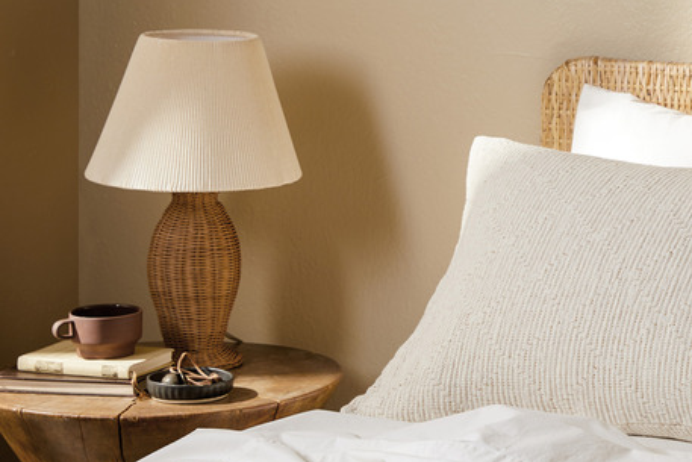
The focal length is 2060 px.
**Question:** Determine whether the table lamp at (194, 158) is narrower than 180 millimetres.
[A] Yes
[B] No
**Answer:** B

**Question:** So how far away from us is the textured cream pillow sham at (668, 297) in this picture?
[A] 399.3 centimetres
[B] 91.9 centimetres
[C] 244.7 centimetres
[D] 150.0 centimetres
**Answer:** C

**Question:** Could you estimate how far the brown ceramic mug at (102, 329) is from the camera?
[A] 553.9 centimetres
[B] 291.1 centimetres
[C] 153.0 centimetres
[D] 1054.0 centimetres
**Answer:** B

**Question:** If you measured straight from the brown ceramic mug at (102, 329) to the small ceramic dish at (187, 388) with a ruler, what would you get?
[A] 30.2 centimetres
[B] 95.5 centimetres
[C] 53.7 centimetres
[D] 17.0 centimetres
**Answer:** D

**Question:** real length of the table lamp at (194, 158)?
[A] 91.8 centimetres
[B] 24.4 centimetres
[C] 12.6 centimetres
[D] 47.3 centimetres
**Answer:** D

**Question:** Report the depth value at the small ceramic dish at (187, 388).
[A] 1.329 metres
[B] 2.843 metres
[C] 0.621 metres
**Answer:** B

